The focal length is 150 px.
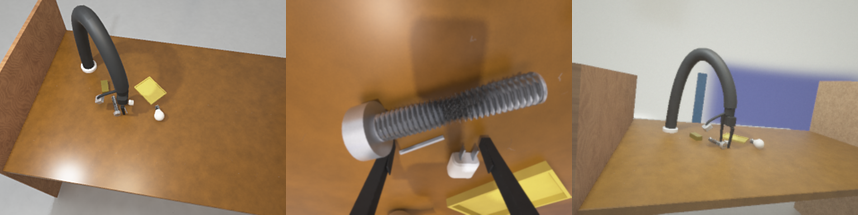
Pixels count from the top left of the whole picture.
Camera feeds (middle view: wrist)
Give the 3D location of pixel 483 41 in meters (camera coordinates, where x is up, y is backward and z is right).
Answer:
(0.039, -0.087, 0.032)

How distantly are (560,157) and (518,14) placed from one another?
174 millimetres

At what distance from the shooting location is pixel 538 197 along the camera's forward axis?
0.23 metres

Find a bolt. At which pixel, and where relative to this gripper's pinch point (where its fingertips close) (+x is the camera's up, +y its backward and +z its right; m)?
[376, 129], offset (0.019, 0.045, -0.040)

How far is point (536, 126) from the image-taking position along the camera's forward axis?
0.443 ft

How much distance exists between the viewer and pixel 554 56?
0.311ft

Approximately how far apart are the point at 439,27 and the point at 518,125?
0.11m

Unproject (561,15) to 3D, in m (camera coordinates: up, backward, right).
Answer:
(0.050, -0.081, 0.072)

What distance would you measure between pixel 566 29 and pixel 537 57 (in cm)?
1.9

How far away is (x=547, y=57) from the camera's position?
0.10 meters

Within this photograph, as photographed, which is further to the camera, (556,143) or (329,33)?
(556,143)

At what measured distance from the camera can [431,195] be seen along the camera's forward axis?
21.9 cm

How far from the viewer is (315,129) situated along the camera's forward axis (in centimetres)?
12.5

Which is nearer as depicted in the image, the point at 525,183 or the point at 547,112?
the point at 547,112

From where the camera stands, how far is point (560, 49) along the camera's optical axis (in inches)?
3.63

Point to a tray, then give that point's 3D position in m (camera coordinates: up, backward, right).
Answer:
(494, 202), at (-0.153, -0.239, 0.106)

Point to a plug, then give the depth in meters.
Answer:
[463,163], 0.142 meters

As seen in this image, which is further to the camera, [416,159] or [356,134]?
[416,159]

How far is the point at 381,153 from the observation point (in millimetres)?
93

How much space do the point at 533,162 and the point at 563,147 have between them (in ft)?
0.11
